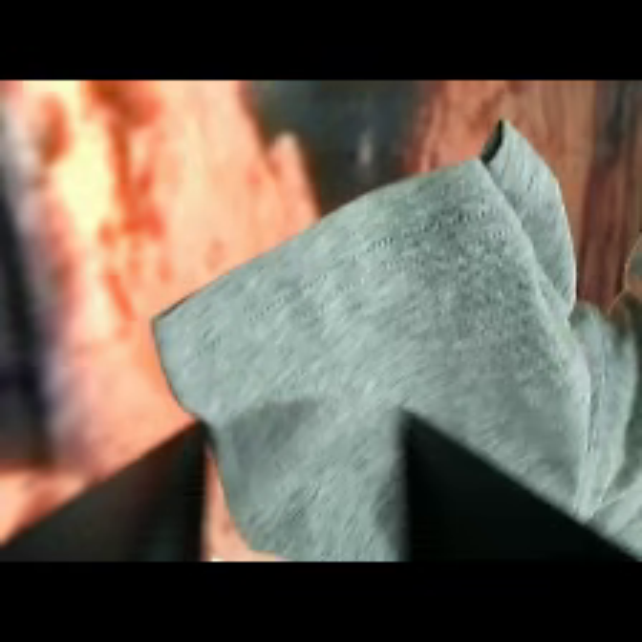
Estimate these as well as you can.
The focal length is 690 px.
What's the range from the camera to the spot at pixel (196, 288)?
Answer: 160 mm.
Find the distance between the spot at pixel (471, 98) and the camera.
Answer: 187 mm.
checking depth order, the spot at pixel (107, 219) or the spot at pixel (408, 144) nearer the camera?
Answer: The spot at pixel (107, 219).
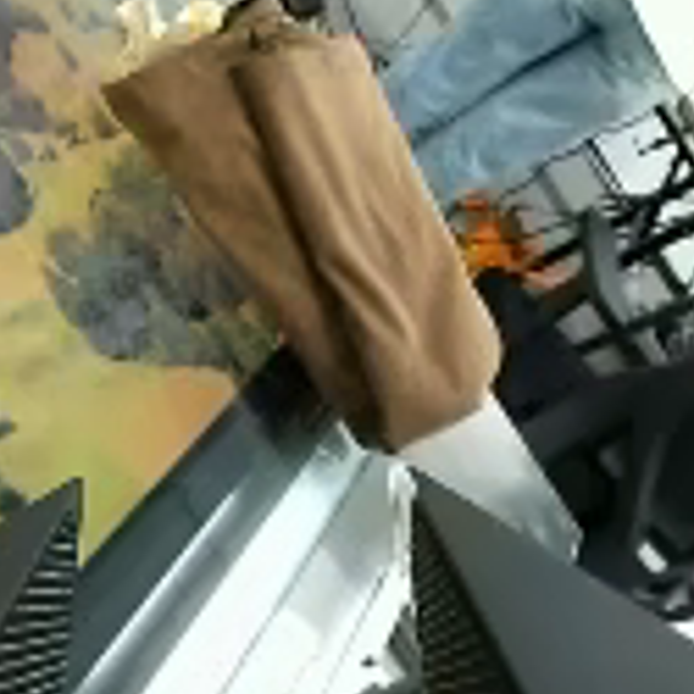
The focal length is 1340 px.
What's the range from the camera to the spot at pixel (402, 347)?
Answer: 956 mm.
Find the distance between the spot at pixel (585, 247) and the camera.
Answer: 2094 mm.
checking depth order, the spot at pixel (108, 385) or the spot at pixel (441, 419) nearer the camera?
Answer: The spot at pixel (108, 385).
